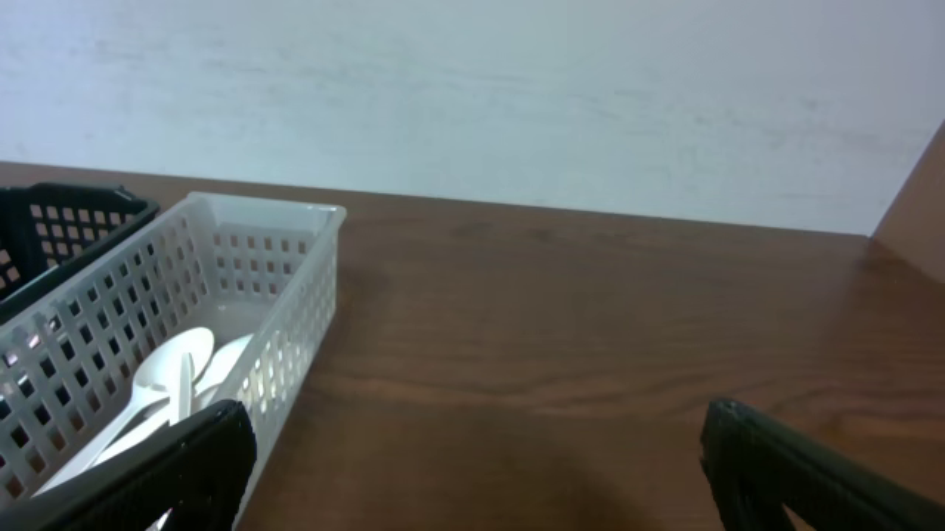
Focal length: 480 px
Along the direction of approach, how far does the black basket at x=67, y=221 lie ahead of the tips in cm?
=> The remaining forward travel before the fingers are even with the black basket at x=67, y=221 is 26.7cm.
How far do the fingertips need to slide left or right to match up with the black basket at x=67, y=221 in cm?
=> The off-center distance of the black basket at x=67, y=221 from the gripper centerline is 30.7cm to the left.
Gripper tips nearest to the white spoon at x=155, y=375 or the white basket at x=225, y=267?
=> In the comparison of the white spoon at x=155, y=375 and the white basket at x=225, y=267, the gripper's nearest is the white spoon.
